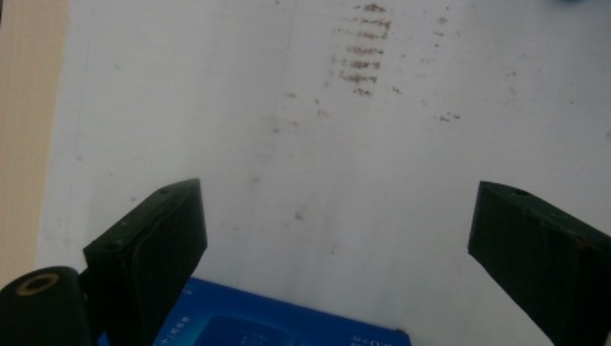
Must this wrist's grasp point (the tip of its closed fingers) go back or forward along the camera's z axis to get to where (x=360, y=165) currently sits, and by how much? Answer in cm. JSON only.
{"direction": "forward", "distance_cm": 14.7}

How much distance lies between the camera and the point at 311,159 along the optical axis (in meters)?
0.264

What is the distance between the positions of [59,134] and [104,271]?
304mm

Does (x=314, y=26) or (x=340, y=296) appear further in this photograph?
(x=340, y=296)

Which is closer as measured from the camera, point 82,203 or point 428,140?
point 428,140

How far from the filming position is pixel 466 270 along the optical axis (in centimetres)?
26.0

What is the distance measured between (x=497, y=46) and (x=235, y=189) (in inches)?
9.47

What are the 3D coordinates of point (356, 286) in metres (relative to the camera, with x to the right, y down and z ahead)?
(0.044, 0.098, 0.272)

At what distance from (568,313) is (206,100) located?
0.871 feet

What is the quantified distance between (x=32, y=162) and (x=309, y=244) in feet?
0.904

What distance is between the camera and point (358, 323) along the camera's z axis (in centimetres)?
27.1

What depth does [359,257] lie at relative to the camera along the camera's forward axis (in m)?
0.269

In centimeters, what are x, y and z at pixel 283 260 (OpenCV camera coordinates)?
(-2.0, 7.7, 27.7)

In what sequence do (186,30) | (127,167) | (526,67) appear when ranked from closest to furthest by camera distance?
1. (526,67)
2. (186,30)
3. (127,167)

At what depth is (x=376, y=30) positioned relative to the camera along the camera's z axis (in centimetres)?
24.8

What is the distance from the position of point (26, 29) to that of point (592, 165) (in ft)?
1.620

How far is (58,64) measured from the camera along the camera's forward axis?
282 mm

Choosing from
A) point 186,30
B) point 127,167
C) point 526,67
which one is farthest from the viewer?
point 127,167

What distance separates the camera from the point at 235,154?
0.272 meters

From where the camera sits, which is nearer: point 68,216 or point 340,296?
point 340,296

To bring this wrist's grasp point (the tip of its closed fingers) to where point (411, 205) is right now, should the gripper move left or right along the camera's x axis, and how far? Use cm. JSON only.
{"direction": "right", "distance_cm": 7.8}

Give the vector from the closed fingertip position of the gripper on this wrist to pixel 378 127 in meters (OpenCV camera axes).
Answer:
(0.049, -0.045, 0.142)

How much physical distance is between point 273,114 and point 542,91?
0.696 feet

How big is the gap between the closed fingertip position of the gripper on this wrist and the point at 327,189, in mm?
153

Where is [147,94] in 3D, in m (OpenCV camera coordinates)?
(-0.140, -0.070, 0.276)

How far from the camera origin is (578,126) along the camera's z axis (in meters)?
0.240

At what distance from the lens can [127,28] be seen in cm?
27.1
